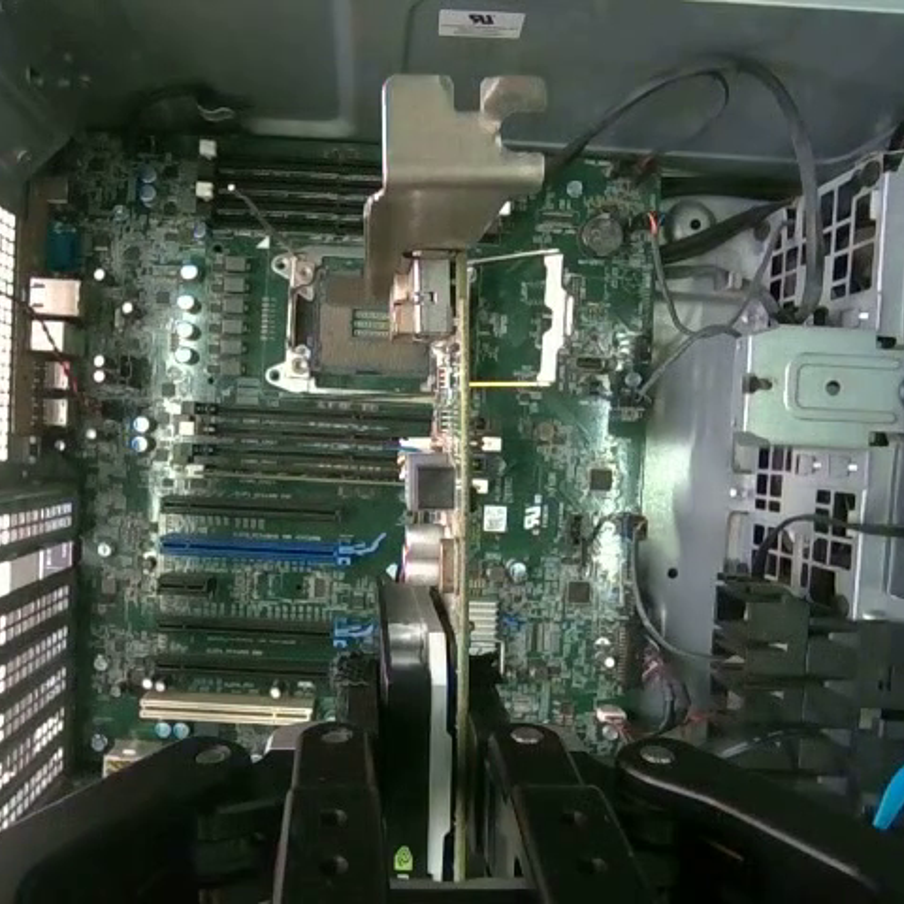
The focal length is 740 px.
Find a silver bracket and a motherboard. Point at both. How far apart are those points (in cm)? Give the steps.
Silver bracket: at (820, 387), depth ≈ 29.9 cm
Motherboard: at (268, 479), depth ≈ 37.5 cm
Difference across the image ≈ 23.8 cm
Depth difference = 37.5 − 29.9 = 7.6 cm
Straight-line distance = √(difference across the image² + depth difference²) = √(23.8² + 7.6²) = 25.0 cm
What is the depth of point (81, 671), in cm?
37.9
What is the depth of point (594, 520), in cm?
37.8
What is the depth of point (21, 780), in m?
0.320
